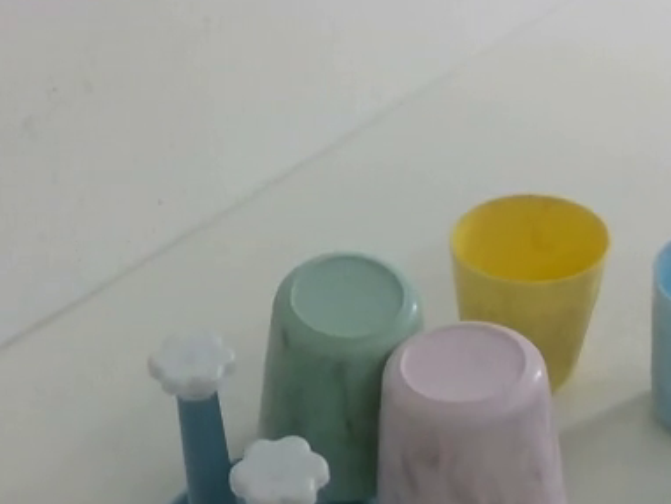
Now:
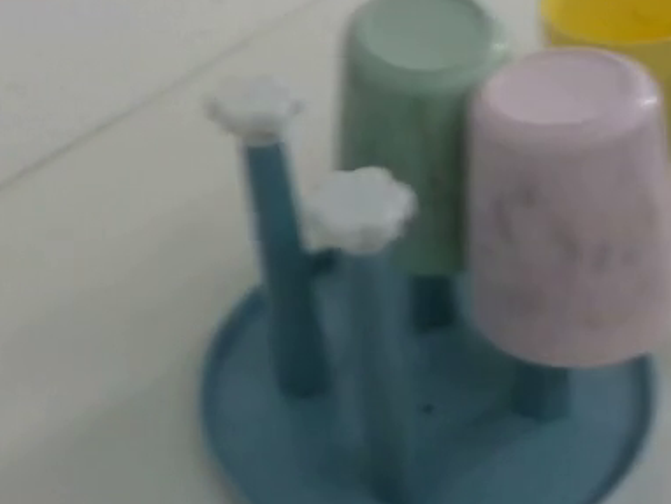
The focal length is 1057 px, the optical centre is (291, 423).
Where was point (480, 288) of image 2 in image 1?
out of view
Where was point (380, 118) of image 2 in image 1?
[299, 371]
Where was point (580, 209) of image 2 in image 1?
[478, 472]
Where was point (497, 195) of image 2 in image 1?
[405, 456]
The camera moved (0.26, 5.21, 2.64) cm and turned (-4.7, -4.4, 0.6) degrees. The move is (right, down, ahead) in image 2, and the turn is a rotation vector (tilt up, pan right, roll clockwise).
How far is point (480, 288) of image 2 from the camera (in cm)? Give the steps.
In image 1: out of view, so can't triangulate
Estimated depth ≈ 36.1 cm
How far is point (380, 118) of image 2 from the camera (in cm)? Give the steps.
In image 1: (299, 371)
Lens distortion: small
Corrected for the turn = (299, 371) rotated by (4.7, 4.4, -0.6) degrees = (380, 283)
Parallax in y = 283 − 118 = 165 px
Pixels from centre = 283 − 423 = -140 px
Depth = (focal length × move down − pixels from centre × move ahead) / parallax = (1057 × 5.21 − (-140) × 2.64) / 165 = (5506.97 − (-369.6)) / 165 = 5876.57 / 165 = 35.6 cm
